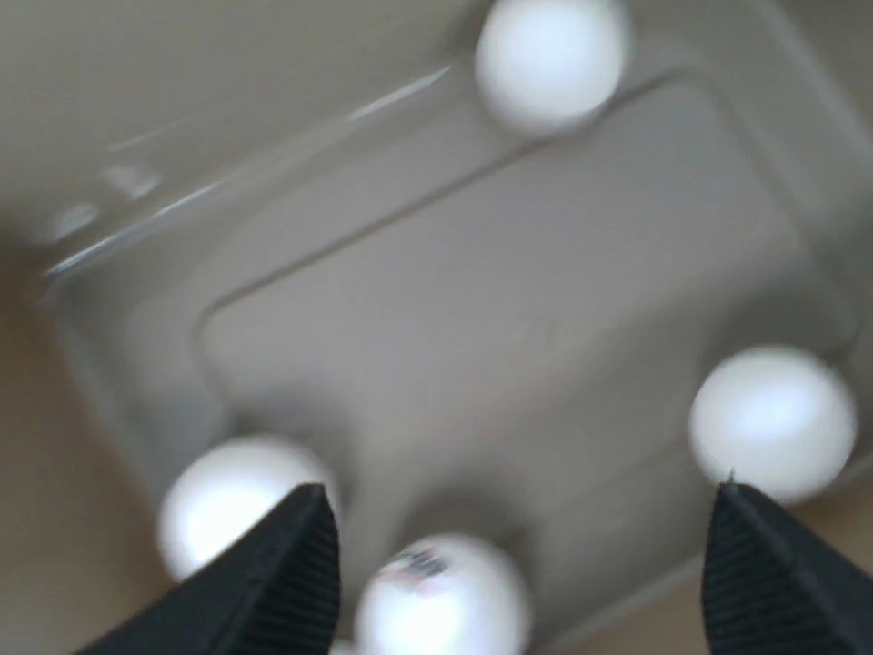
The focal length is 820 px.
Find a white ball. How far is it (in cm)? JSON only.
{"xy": [774, 410], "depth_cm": 20.3}
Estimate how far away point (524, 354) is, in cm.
23.7
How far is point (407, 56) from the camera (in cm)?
24.0
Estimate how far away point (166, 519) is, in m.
0.20
